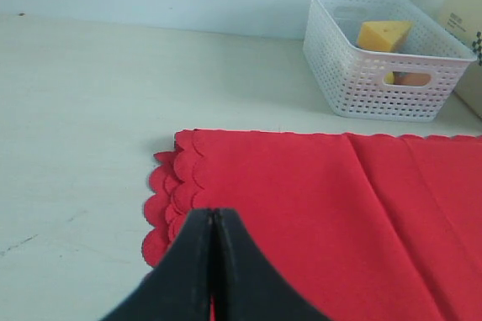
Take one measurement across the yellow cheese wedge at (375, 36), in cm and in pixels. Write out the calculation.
True span ≈ 6.0 cm
Edge pixels: (358, 36), (407, 36)
Span in the image = 407 - 358 = 49 px
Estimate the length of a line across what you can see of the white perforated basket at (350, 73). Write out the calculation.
True span ≈ 21.9 cm
Edge pixels: (304, 50), (468, 64)
Span in the image = √((468 - 304)² + (64 - 50)²) = 165 px
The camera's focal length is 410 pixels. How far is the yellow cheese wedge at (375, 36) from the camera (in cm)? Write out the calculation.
Depth = focal length × true span / span in the image = 410 × 6.0 / 49 = 50.2 cm
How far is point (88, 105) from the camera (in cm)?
46.6
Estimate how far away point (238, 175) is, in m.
0.383
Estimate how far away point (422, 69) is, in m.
0.456
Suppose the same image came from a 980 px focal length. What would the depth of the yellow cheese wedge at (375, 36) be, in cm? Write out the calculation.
Depth = focal length × true span / span in the image = 980 × 6.0 / 49 = 120.0 cm
